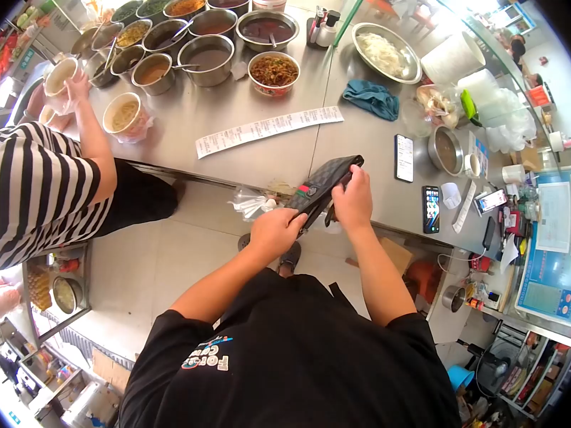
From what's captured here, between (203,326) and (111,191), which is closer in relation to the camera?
(203,326)

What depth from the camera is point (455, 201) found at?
635mm

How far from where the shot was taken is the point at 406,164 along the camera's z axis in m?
0.634

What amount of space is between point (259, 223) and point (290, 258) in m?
0.876

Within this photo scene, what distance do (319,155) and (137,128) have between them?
0.521 meters

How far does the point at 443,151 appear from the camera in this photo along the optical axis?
630 mm

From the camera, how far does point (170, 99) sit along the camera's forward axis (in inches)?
23.26

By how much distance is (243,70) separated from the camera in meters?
0.535

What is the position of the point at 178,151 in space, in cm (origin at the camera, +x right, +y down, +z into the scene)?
(-36.9, -21.9, 68.2)

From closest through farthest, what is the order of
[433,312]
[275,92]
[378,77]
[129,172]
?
[275,92] < [378,77] < [129,172] < [433,312]

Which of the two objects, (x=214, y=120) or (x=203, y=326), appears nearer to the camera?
(x=203, y=326)

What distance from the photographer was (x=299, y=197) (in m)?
0.508

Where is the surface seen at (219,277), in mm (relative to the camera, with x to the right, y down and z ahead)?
(-111, 109, 353)

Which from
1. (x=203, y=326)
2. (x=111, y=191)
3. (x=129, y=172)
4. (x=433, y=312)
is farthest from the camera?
(x=433, y=312)

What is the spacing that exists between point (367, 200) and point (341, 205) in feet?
0.183

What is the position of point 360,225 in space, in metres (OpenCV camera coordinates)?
(0.144, 0.022, 0.411)

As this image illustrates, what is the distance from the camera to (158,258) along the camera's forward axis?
1232 millimetres

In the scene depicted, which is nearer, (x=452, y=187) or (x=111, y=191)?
(x=111, y=191)

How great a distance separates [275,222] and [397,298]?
265 millimetres

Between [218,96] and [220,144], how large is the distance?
0.209 meters

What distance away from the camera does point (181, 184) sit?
1.224 meters

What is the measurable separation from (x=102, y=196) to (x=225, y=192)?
101.9cm

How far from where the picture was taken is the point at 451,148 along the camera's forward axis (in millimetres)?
653
